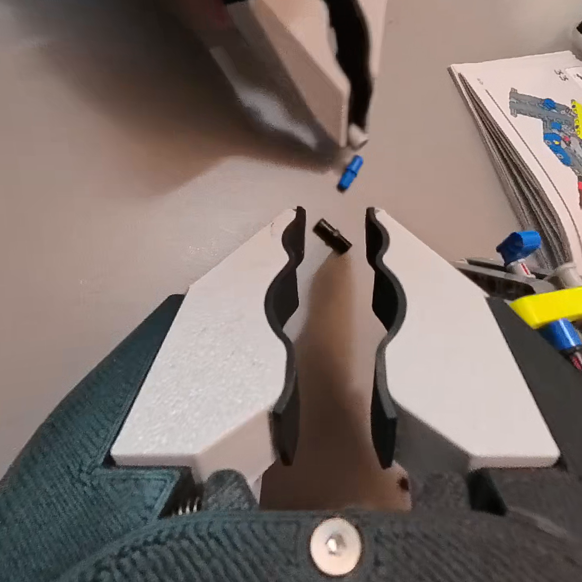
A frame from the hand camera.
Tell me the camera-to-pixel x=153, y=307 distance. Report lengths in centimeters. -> 14.6 cm
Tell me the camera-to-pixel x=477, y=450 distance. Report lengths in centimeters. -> 6.4 cm
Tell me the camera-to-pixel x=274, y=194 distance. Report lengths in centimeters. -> 16.4 cm
